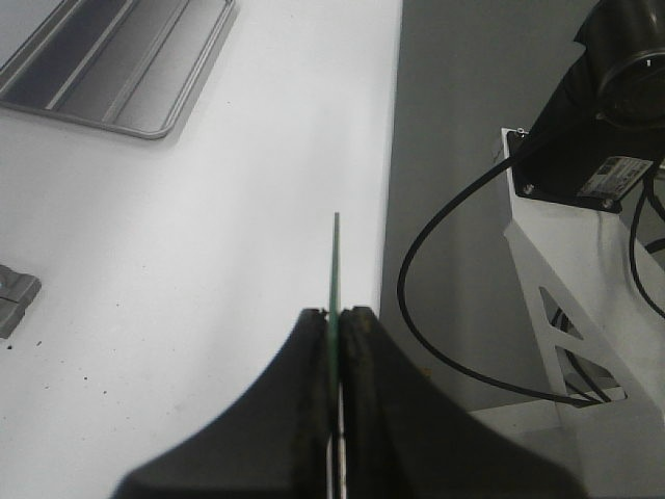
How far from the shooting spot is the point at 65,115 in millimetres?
401

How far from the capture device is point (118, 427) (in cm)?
27.9

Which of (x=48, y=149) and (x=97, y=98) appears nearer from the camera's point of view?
(x=48, y=149)

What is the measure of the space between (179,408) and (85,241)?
133 millimetres

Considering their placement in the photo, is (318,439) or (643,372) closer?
(318,439)

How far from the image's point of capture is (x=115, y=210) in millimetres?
364

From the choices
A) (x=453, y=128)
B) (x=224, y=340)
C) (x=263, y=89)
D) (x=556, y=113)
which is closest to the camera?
(x=224, y=340)

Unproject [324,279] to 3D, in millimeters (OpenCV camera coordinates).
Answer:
(-6, 37, 359)

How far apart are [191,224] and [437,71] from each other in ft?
5.280

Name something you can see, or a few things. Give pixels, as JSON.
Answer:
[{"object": "board", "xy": [337, 265]}]

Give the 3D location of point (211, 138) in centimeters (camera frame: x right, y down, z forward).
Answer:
(-10.1, -7.3, 42.3)

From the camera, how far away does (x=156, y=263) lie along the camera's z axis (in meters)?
0.344

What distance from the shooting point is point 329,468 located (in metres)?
0.085

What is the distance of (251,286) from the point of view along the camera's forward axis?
1.135 feet

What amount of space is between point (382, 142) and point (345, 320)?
1.182 ft

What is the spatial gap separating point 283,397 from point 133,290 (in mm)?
278

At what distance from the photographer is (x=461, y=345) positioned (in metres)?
1.190

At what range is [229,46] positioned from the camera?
0.503 m
